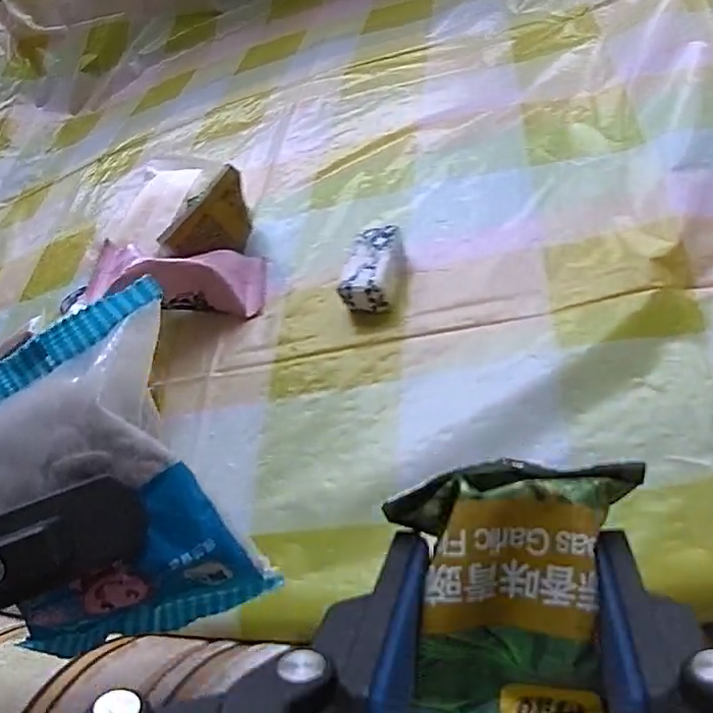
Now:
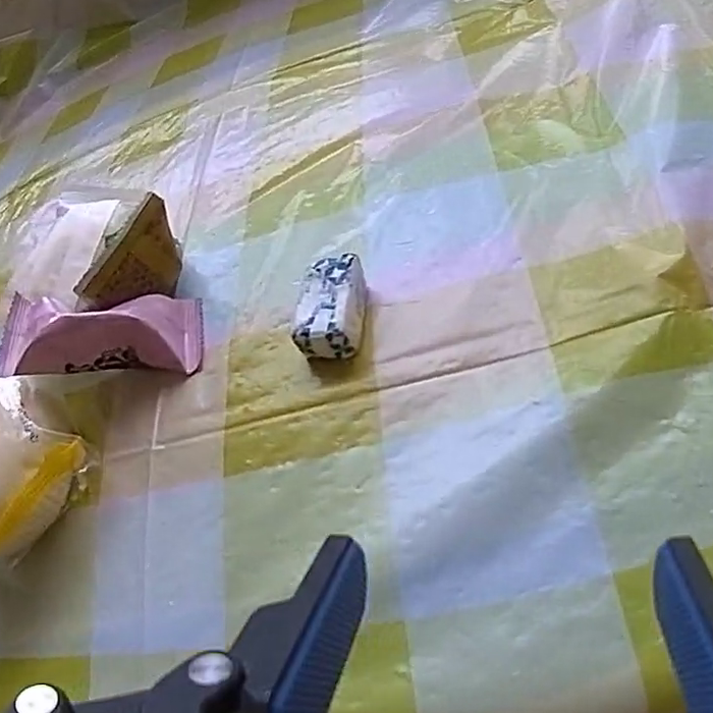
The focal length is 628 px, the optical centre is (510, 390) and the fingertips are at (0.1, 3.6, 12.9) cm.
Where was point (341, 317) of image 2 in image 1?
[380, 276]
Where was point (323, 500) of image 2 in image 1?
[346, 423]
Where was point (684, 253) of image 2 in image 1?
[678, 242]
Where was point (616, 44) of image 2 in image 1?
[651, 57]
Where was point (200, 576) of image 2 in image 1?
[236, 480]
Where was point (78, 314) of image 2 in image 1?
[159, 259]
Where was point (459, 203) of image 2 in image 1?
[494, 190]
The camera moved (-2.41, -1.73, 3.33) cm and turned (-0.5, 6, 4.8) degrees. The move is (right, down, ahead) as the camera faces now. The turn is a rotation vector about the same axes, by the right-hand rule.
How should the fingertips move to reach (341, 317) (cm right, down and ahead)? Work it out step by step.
Match in image 1: (380, 276)
Lens distortion: small
With the camera's turn undone = (380, 276) rotated by (0.5, -6, -4.8) degrees = (300, 281)
Disparity in x = 300 − 341 = -41 px
Pixels from centre = 300 − 510 = -210 px
Depth = (focal length × move right − pixels from centre × move ahead) / disparity = (628 × (-2.41) − (-210) × 3.33) / (-41) = (-1513.48 − (-699.3)) / (-41) = -814.18 / (-41) = 19.9 cm
Right of the camera ≈ -5.5 cm
Down from the camera ≈ -2.4 cm
From the fingertips = (right, down, depth) − fingertips = (-5.5, -2.4, 19.9) − (0.1, 3.6, 12.9) = (-5.6, -6.0, 7.0) cm
Between the fingers? no
